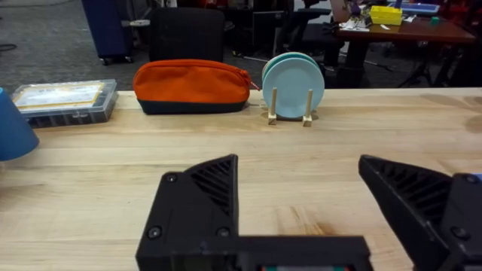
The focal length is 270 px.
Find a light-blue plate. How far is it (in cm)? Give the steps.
Location: (295, 76)
Opposite edges: (265, 101), (321, 73)
Apparent size = √((321 − 265)² + (101 − 73)²) = 63 px
True size ≈ 11.4 cm
Depth = focal length × true size ÷ apparent size = 270 × 11.4 ÷ 63 = 48.9 cm
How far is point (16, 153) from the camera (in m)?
0.458
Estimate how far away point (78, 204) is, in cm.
37.9
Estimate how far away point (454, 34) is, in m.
1.600
